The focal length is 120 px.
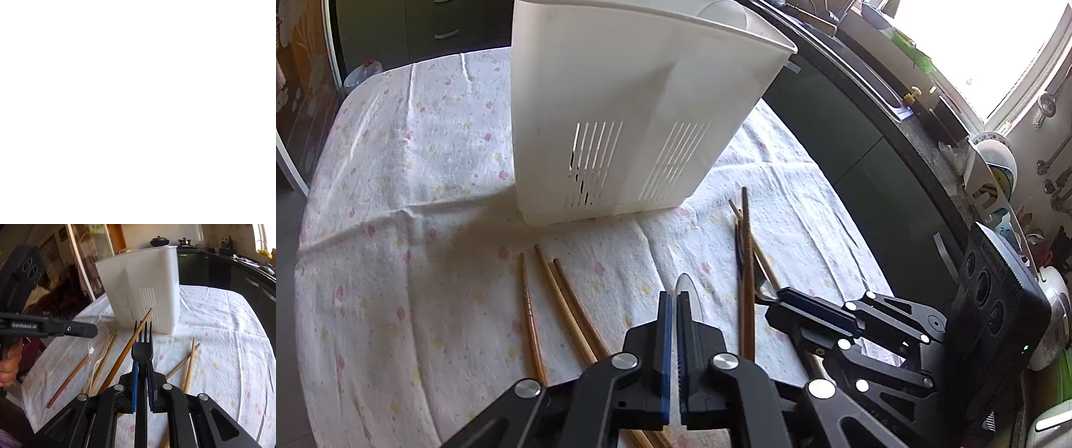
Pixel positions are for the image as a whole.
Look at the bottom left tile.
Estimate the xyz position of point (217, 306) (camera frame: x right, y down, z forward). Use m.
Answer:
(0.217, -0.081, 0.261)

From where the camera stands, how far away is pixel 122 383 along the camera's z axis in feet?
0.293

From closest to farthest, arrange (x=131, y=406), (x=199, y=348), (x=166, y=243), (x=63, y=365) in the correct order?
(x=131, y=406)
(x=199, y=348)
(x=63, y=365)
(x=166, y=243)

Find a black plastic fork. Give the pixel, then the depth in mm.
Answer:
[142,344], 141 mm

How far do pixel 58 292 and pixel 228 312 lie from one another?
220.2cm

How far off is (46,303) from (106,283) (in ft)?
5.943

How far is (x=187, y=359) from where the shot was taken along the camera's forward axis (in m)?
0.175

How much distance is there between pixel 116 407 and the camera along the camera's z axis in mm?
67

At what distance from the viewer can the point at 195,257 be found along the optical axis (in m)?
1.267

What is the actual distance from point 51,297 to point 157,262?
2.001 meters

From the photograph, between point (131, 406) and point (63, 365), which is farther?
point (63, 365)

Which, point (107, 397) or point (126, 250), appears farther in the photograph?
point (126, 250)

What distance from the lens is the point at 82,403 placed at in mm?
61

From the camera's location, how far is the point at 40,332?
0.083 meters

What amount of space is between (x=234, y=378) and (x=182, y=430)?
0.150 m

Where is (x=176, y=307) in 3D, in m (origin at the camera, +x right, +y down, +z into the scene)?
(0.067, -0.050, 0.192)

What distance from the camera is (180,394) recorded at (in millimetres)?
69

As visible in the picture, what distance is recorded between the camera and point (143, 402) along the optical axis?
0.289 feet
